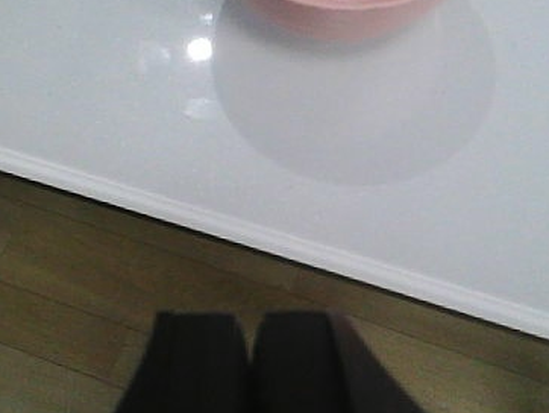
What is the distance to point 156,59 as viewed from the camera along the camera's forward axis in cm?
36.0

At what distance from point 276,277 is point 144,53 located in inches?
30.60

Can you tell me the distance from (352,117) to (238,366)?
26.3 centimetres

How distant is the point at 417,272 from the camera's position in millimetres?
319

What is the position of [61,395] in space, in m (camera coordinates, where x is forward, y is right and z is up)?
(1.041, -0.296, -0.261)

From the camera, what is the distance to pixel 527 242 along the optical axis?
32.6 centimetres

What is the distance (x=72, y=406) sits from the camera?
1.037 meters

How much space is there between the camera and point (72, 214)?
45.16 inches

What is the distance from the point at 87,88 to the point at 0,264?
839 mm

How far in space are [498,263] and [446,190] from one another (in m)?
0.038

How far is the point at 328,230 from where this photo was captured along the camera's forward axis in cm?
32.6

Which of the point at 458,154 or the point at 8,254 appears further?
the point at 8,254

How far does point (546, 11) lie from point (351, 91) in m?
0.109

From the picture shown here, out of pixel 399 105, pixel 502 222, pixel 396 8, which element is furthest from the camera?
pixel 399 105

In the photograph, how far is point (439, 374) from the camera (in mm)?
1065

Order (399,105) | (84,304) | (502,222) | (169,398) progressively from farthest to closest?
(84,304)
(399,105)
(502,222)
(169,398)

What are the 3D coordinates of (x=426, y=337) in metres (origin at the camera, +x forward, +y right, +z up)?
(1.085, 0.215, -0.185)

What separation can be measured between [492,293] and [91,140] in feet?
0.615

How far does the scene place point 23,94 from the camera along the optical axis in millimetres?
349

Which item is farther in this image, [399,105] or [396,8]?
[399,105]

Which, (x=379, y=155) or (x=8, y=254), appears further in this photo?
(x=8, y=254)

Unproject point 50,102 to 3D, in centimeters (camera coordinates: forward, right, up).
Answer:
(34.8, -10.6, 4.9)

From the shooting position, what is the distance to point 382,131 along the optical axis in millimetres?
347
